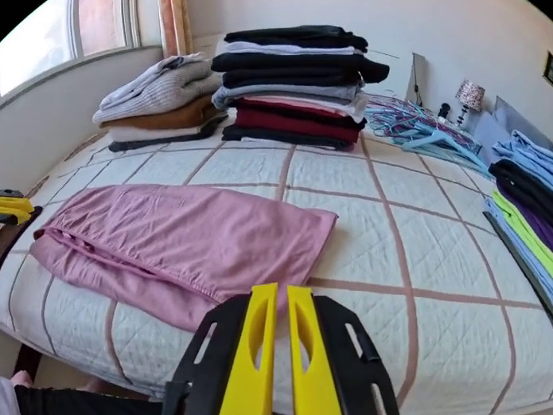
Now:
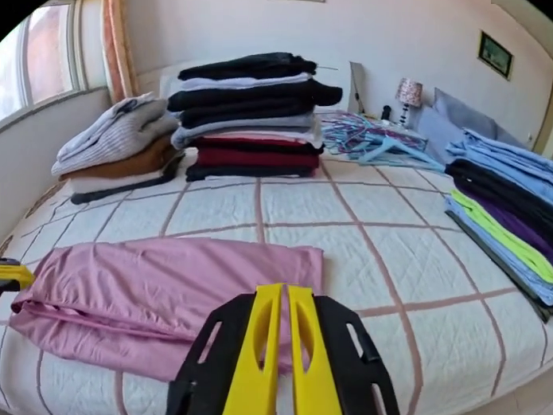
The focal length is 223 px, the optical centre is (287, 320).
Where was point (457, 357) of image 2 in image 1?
[461, 359]
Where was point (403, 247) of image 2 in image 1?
[427, 233]
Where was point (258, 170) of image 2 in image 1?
[295, 137]
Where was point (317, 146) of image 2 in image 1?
[358, 121]
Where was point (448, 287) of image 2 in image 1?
[468, 284]
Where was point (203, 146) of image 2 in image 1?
[242, 107]
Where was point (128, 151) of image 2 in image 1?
[168, 106]
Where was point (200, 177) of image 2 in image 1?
[236, 137]
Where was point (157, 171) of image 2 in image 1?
[195, 127]
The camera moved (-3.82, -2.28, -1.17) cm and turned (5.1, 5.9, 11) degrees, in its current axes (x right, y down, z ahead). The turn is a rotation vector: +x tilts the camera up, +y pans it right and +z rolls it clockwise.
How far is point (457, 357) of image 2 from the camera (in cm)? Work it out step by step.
Match in image 1: (461, 359)
Lens distortion: too large to triangulate
Depth ~ 26.1 cm
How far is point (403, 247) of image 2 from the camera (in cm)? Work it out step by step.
Match in image 1: (427, 233)
Lens distortion: too large to triangulate
Depth ~ 36.3 cm
